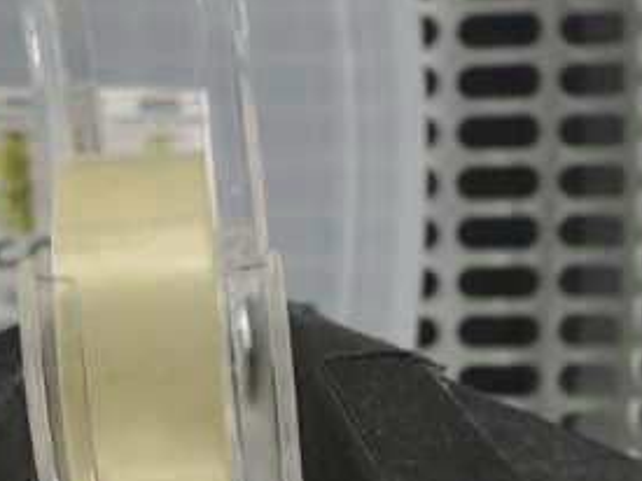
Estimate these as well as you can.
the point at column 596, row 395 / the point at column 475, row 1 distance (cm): 12.1
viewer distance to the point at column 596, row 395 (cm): 44.5
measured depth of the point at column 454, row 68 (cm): 43.4
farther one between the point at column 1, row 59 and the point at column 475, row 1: point at column 475, row 1
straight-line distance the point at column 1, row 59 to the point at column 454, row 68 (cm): 14.8
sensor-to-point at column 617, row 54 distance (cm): 43.1
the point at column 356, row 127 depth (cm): 35.0
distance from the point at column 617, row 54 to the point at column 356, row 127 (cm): 11.4
